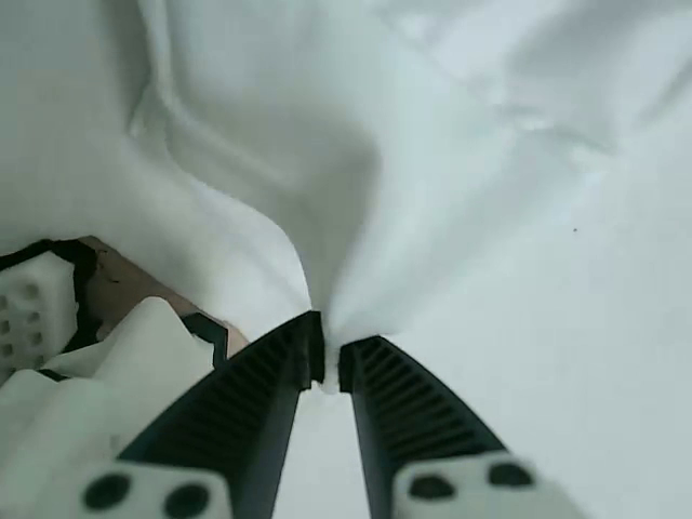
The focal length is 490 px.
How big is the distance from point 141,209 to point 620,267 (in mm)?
170

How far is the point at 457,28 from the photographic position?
0.147 metres

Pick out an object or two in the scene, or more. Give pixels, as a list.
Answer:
- white shirt (357, 195)

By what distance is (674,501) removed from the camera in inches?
8.95

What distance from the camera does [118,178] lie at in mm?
155

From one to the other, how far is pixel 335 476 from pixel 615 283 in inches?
5.34

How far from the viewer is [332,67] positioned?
0.465ft

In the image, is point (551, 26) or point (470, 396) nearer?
point (551, 26)

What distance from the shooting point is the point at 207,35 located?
0.141 metres

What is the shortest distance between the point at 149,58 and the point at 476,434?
135mm

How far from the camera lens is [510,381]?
0.195 metres

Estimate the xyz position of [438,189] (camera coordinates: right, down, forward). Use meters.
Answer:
(0.027, -0.023, 0.161)

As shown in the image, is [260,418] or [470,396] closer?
[260,418]

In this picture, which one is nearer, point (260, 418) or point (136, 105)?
point (260, 418)

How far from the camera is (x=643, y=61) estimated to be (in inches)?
6.10

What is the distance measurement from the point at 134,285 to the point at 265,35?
93 mm

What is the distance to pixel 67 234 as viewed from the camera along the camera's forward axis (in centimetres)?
15.9

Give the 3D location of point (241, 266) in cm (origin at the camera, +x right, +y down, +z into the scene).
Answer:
(-4.0, 0.2, 16.9)
